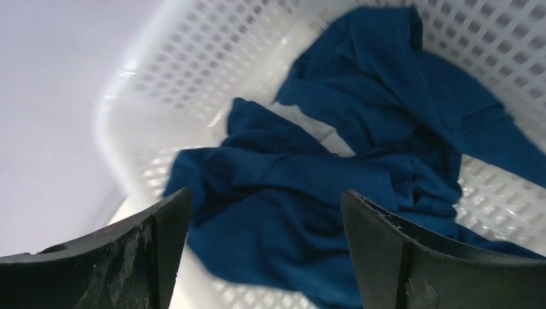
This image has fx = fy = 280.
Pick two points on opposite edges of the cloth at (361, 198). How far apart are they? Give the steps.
Real span: about 19.9 cm
Edges: (253, 284), (492, 96)
Span in the image = sqrt((492 - 253)^2 + (284 - 96)^2) = 304 px
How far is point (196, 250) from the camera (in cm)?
19.2
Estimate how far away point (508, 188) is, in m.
0.207
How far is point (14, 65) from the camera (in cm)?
19.0
